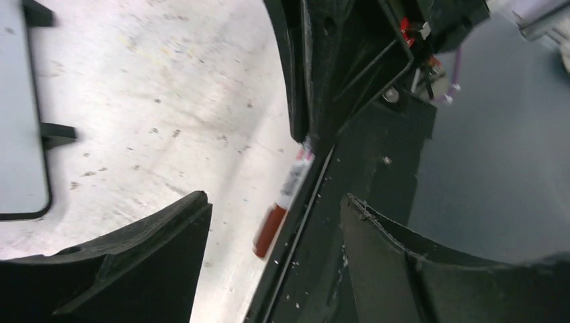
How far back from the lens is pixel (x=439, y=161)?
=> 44.0 cm
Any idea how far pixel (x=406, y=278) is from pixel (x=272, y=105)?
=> 33.3 cm
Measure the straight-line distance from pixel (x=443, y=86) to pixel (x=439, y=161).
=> 13.7 cm
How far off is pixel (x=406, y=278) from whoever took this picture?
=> 6.7 cm
